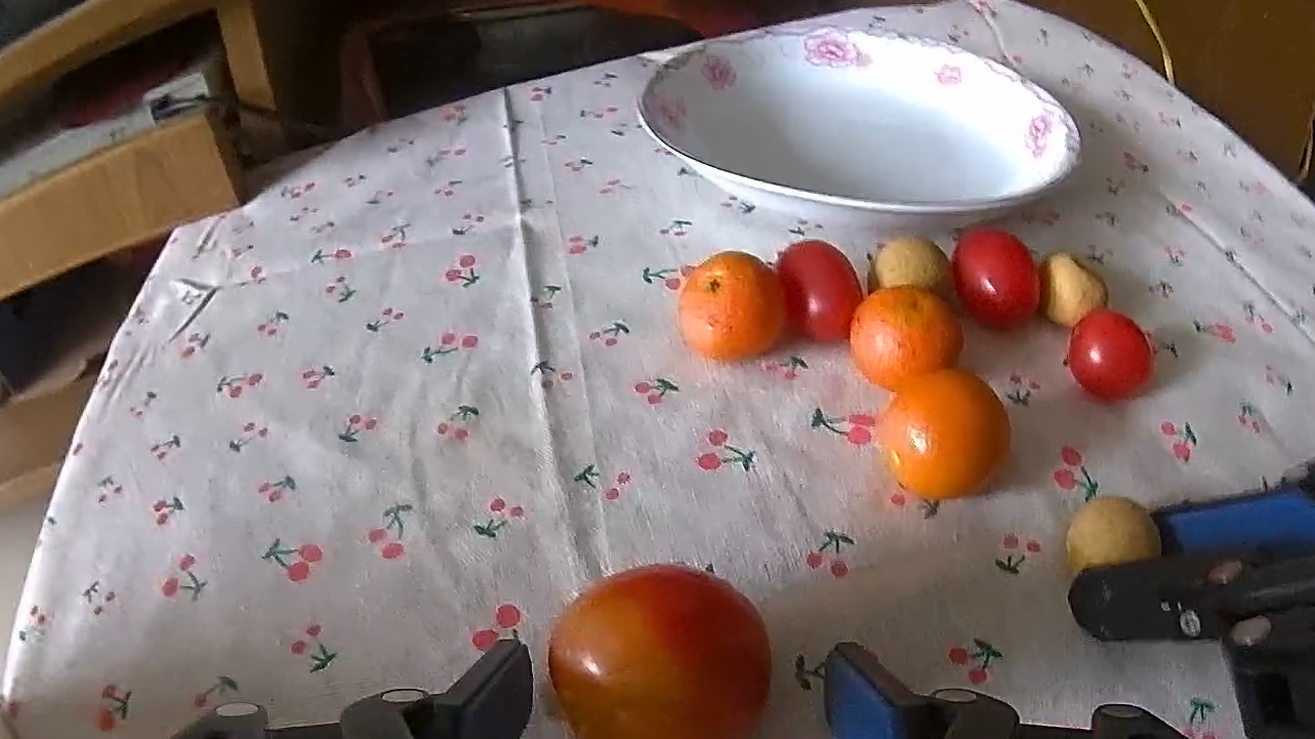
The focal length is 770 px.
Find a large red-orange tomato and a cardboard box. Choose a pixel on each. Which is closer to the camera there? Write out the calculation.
Large red-orange tomato: at (658, 672), depth ≈ 12.9 cm
Cardboard box: at (1128, 23), depth ≈ 39.0 cm
Depths: 12.9 < 39.0
Answer: large red-orange tomato
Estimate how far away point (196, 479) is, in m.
0.207
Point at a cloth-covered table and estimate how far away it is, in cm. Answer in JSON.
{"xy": [356, 365], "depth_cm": 23.8}
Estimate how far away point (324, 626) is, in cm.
17.5
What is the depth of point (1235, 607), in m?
0.112
